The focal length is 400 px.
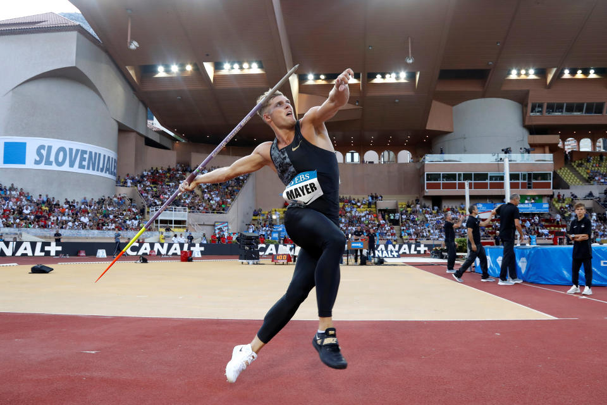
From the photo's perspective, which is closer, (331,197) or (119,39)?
(331,197)

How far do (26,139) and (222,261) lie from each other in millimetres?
20484

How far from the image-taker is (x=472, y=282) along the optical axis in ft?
32.8

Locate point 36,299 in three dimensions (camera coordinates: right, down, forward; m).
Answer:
(-4.54, 1.65, 6.72)

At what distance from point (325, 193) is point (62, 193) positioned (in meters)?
34.5

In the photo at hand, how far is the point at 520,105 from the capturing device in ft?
144

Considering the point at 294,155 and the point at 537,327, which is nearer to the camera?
the point at 294,155

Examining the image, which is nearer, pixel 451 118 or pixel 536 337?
pixel 536 337

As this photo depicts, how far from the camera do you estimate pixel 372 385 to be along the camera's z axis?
2559 millimetres

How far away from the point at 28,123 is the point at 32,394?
3458cm

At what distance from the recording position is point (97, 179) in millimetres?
33781

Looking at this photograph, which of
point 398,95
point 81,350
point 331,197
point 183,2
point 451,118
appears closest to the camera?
point 331,197

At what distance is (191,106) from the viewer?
39375 mm

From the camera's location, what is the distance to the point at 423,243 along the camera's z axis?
30516 millimetres

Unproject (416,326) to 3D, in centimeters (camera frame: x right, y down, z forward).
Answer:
(128, 141, 447)

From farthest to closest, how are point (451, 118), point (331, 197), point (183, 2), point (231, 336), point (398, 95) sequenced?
point (451, 118)
point (398, 95)
point (183, 2)
point (231, 336)
point (331, 197)

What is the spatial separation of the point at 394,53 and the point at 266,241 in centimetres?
1866

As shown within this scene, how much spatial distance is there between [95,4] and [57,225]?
1591 centimetres

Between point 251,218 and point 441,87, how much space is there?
24.4 m

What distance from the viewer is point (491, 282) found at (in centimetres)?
996

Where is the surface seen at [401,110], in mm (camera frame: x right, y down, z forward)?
(9933, -9294, 39906)

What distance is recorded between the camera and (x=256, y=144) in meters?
49.8

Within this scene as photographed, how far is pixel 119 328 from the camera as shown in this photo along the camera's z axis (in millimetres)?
4371
